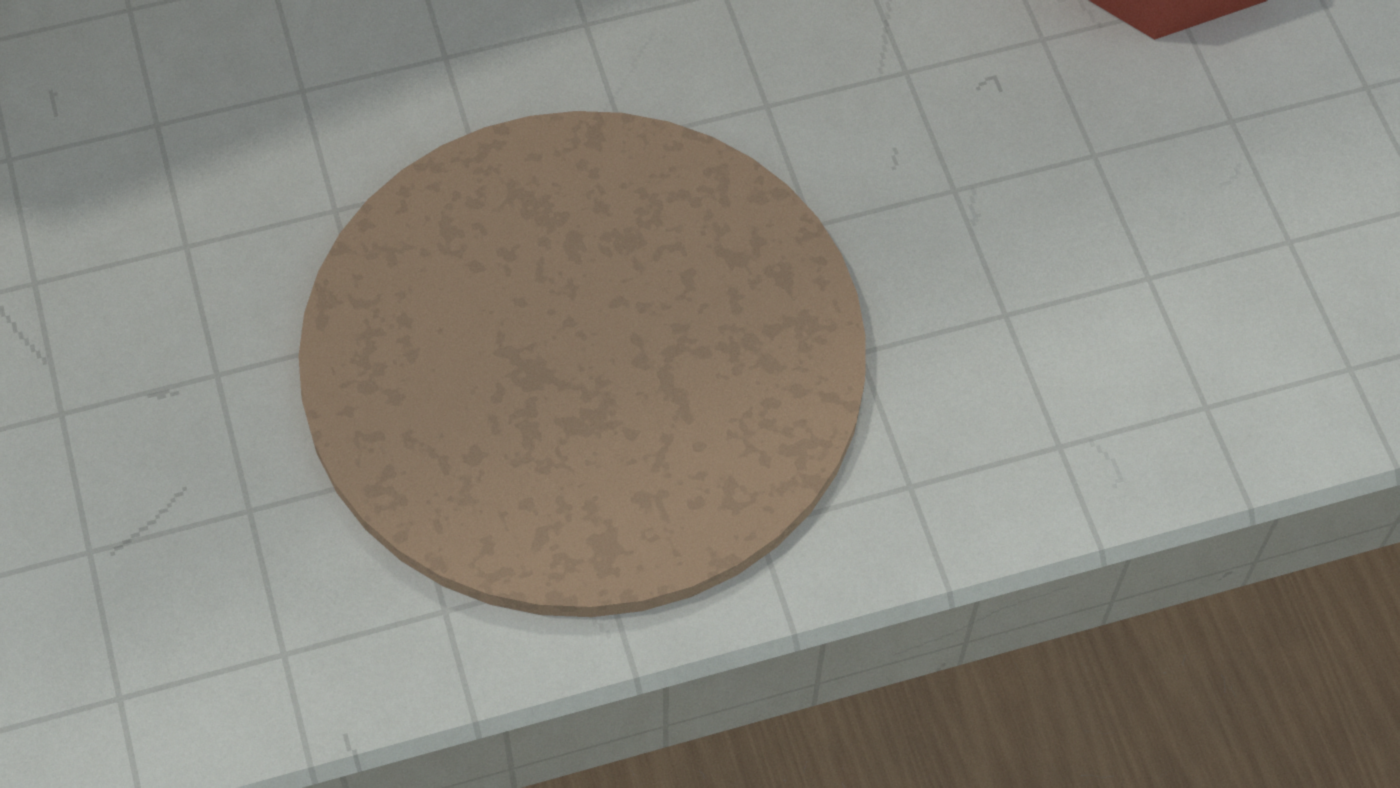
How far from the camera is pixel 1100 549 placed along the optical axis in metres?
0.389

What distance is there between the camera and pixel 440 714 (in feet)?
1.228

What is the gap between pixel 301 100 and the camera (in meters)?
0.426

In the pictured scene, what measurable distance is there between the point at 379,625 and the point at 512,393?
4.2 centimetres

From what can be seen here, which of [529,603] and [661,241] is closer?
[529,603]

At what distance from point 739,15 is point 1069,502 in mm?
106

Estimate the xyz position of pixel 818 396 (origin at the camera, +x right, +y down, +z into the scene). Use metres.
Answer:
(0.019, 0.000, 0.396)

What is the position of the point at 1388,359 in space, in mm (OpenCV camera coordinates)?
(111, -6, 405)

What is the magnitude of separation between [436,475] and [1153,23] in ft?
0.481

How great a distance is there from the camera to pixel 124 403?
0.398 metres

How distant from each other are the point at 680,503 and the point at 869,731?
33.71 inches

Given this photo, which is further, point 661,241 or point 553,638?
point 661,241

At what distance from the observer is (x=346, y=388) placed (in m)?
0.395

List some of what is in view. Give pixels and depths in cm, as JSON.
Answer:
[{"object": "coaster", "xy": [582, 363], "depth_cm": 39.8}]

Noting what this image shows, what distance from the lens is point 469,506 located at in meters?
0.386

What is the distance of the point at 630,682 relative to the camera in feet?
1.239

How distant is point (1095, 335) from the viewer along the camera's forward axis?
40.6 cm
